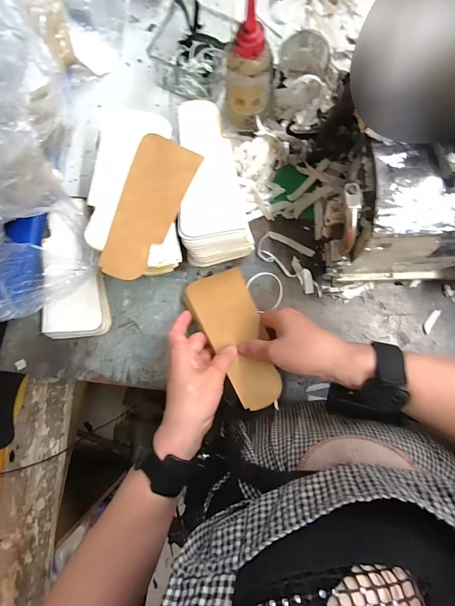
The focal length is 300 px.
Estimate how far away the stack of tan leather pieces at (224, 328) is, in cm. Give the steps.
Endpoints: (206, 276), (265, 408)
Real span ≈ 17.4 cm
Apparent span = √((265 - 206)² + (408 - 276)²) = 145 px
Distance from the camera = focal length × real span / apparent span = 300 × 17.4 / 145 = 36.0 cm
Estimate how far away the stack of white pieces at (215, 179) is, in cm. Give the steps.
Endpoints: (184, 102), (223, 262)
Real span ≈ 21.7 cm
Apparent span = √((223 - 184)² + (262 - 102)²) = 165 px
Distance from the camera = focal length × real span / apparent span = 300 × 21.7 / 165 = 39.5 cm
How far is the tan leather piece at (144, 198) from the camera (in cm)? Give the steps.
Endpoints: (173, 141), (112, 277)
Real span ≈ 17.3 cm
Apparent span = √((173 - 112)² + (277 - 141)²) = 149 px
Distance from the camera = focal length × real span / apparent span = 300 × 17.3 / 149 = 34.8 cm
